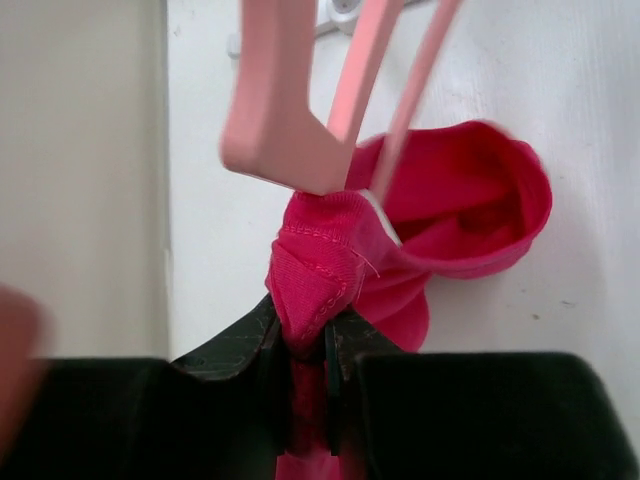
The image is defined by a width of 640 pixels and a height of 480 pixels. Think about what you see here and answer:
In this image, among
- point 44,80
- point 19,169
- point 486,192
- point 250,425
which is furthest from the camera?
point 44,80

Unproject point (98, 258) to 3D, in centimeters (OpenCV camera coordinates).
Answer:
(-31.5, 1.8, 54.6)

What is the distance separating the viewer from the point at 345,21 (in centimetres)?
42.8

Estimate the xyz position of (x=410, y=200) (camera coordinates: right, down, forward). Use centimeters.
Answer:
(7.3, -3.7, 32.4)

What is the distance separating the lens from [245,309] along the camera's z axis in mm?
519

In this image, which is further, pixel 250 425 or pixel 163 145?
pixel 163 145

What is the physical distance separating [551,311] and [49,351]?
22.15 inches

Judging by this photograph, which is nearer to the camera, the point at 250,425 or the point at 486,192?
the point at 250,425

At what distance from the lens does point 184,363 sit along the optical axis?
0.073 meters

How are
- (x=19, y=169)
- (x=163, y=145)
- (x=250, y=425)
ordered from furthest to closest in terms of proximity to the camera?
1. (x=163, y=145)
2. (x=19, y=169)
3. (x=250, y=425)

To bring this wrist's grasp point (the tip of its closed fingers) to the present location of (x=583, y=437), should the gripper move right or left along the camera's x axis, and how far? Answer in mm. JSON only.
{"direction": "right", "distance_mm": 26}

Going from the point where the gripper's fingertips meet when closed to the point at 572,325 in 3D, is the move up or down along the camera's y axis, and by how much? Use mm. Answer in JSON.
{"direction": "down", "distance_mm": 52}

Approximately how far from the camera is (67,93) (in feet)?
1.746

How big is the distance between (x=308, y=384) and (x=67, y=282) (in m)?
0.524

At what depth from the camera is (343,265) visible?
0.352 feet

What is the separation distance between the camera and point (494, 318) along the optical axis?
0.361 m

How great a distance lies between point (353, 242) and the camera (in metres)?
0.115

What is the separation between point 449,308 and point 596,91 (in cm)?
22.7

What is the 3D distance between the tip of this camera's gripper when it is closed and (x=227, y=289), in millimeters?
410

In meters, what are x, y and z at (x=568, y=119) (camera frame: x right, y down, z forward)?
(0.214, -0.110, 0.337)

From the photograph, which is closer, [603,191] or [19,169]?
[603,191]

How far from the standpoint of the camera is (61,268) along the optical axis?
50.3 cm

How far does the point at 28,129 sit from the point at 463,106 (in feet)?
1.704

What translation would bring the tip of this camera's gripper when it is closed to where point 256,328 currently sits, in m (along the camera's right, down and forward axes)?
(-0.010, 0.004, -0.055)

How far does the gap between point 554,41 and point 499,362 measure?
1.357ft

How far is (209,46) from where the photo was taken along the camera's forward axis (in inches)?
22.81

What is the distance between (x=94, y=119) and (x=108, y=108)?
0.033 meters
